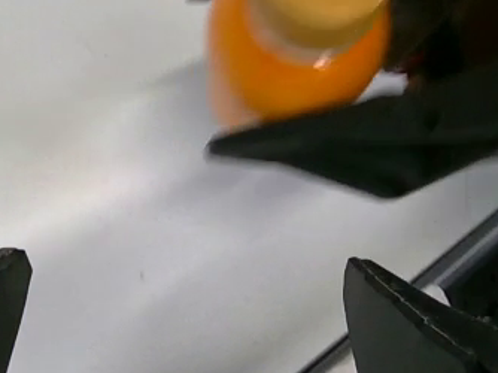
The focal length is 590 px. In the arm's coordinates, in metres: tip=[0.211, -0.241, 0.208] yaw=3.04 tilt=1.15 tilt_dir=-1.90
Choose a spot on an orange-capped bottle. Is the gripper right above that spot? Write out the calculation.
Orange-capped bottle: pixel (300, 18)
Going straight down, the gripper lands at: (31, 299)
Error right in the image: about 0.024 m
Error up in the image: about 0.067 m
Image right, in the arm's axes = (cos(yaw), sin(yaw)) = (cos(3.04), sin(3.04)) = (-0.995, 0.101)
Image up, in the arm's axes = (-sin(yaw), cos(yaw)) = (-0.101, -0.995)
Move = error right * image right + error up * image up = 0.024 * (-0.995, 0.101) + 0.067 * (-0.101, -0.995) = (-0.031, -0.064) m
Goal = tip + move = (0.211, -0.241) + (-0.031, -0.064) = (0.180, -0.305) m
Distance to move = sqrt((-0.031)^2 + (-0.064)^2) = 0.071 m
Lined up (within 0.02 m)? 0.071 >= 0.02, so no
